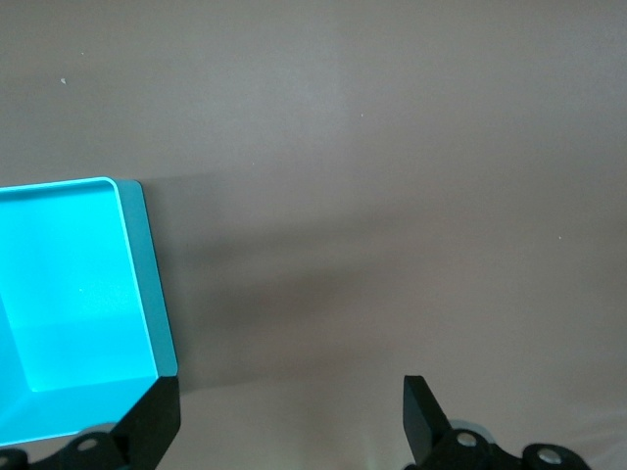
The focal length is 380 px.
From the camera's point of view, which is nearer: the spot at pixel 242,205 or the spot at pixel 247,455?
Looks like the spot at pixel 242,205.
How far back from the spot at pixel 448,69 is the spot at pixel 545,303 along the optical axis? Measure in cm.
It's 9.5 cm farther away.
